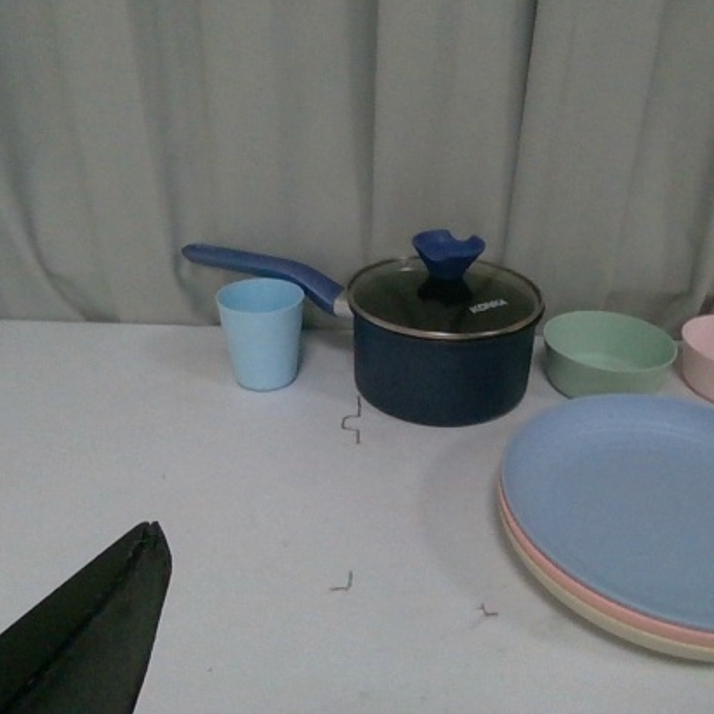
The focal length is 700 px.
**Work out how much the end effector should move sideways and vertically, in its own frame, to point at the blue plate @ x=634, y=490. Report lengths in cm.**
right by 18.0 centimetres, then down by 24.5 centimetres

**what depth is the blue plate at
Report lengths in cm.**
approx. 49.6 centimetres

